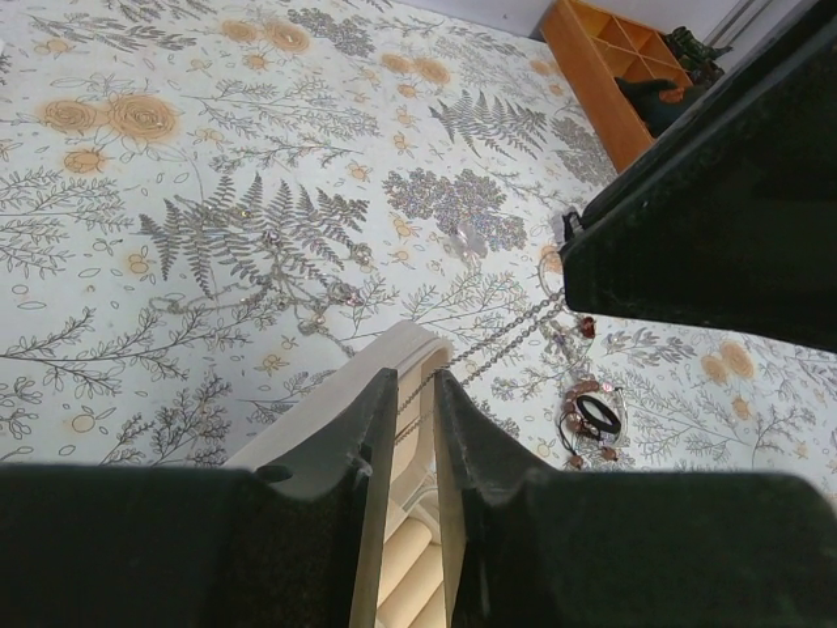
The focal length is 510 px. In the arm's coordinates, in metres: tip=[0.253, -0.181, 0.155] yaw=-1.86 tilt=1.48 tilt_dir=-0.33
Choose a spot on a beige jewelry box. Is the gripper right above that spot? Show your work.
Beige jewelry box: pixel (411, 594)
Going straight down, the gripper lands at: (408, 384)
Gap right in the image: about 0.054 m
Gap up in the image: about -0.041 m
Image right, in the arm's axes = (cos(yaw), sin(yaw)) = (cos(-1.86), sin(-1.86)) = (-0.285, -0.958)
Image up, in the arm's axes = (-sin(yaw), cos(yaw)) = (0.958, -0.285)
Move = gap right * image right + gap up * image up = 0.054 * (-0.285, -0.958) + (-0.041) * (0.958, -0.285) = (-0.055, -0.040) m
Goal = tip + move = (0.253, -0.181) + (-0.055, -0.040) = (0.198, -0.221) m
Distance to move = sqrt((-0.055)^2 + (-0.040)^2) = 0.068 m
Lined up (within 0.02 m)? 0.068 >= 0.02, so no
